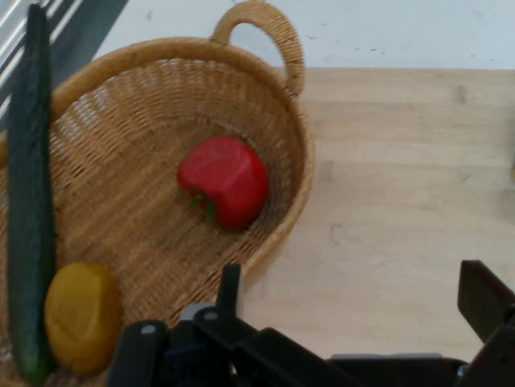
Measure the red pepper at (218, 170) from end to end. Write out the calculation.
Actual span: about 8.0 cm
Endpoints: (195, 146), (259, 211)
Span in pixels = sqrt((259 - 195)^2 + (211 - 146)^2) = 91 px
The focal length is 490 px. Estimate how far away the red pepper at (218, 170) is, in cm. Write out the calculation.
Distance from the camera = focal length * actual span / span in pixels = 490 * 8.0 / 91 = 43.1 cm
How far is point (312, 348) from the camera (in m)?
0.41
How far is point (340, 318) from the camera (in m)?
0.42
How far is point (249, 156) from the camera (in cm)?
41.2
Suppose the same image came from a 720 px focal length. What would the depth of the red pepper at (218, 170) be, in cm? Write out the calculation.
Distance from the camera = focal length * actual span / span in pixels = 720 * 8.0 / 91 = 63.3 cm
